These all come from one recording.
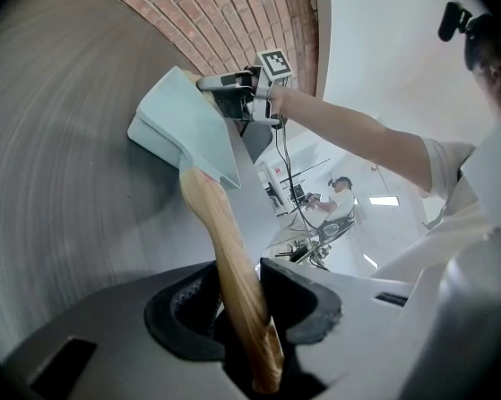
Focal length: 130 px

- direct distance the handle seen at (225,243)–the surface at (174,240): 5.2 cm.
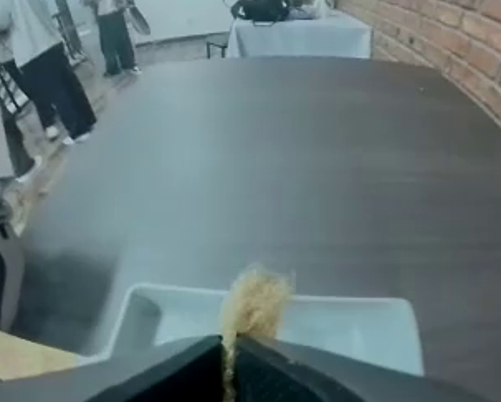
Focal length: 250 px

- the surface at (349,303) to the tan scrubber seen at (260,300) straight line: 7.9 cm.
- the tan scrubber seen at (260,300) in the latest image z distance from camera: 12.1 cm.
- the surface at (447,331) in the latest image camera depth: 16.6 cm.
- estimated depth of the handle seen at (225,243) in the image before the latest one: 8.4 cm.
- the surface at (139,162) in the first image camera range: 9.3 cm.
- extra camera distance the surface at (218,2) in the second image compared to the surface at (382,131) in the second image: 276.9 cm.
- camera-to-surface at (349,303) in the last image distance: 16.2 cm.
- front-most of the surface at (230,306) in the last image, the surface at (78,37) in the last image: The surface at (230,306) in the last image.
